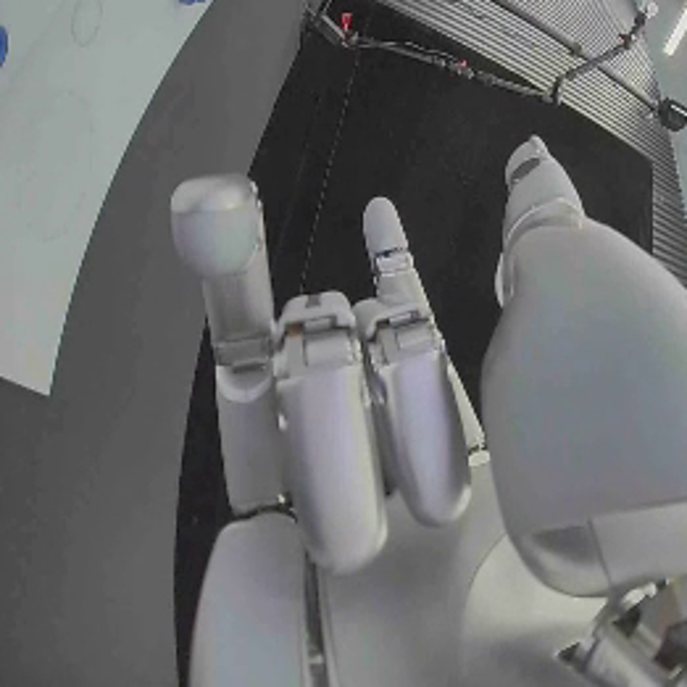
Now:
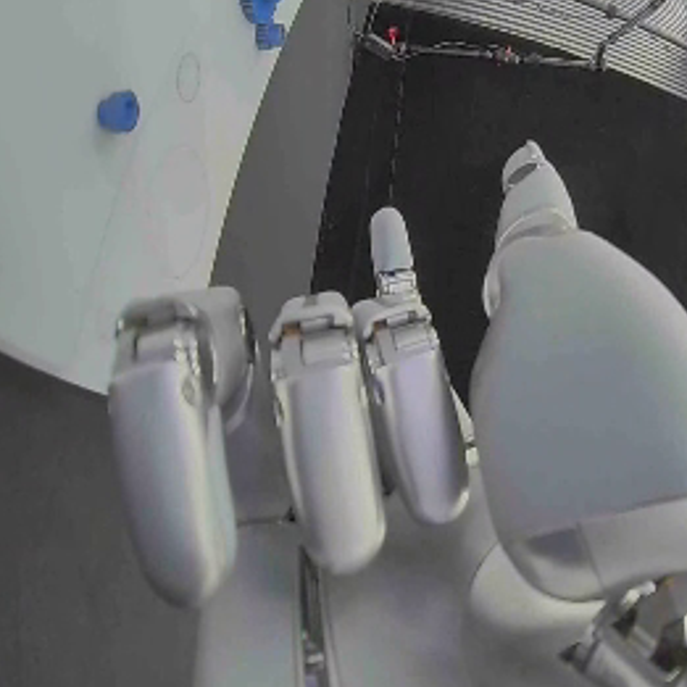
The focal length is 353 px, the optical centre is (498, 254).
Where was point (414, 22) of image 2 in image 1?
[374, 14]
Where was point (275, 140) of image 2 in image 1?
[189, 105]
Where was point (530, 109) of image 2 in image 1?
[479, 128]
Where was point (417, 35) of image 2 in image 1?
[374, 28]
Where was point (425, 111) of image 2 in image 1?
[371, 108]
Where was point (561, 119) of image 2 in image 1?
[509, 145]
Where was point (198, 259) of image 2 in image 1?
[76, 219]
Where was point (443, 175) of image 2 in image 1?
[380, 177]
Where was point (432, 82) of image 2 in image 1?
[384, 81]
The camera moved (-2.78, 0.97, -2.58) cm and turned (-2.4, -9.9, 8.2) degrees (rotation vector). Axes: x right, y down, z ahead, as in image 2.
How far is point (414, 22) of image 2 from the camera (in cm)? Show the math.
In image 1: (374, 14)
Lens distortion: too large to triangulate
Depth ≈ 104.1 cm
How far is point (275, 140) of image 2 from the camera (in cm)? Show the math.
In image 1: (189, 105)
Lens distortion: too large to triangulate
Depth ≈ 31.5 cm
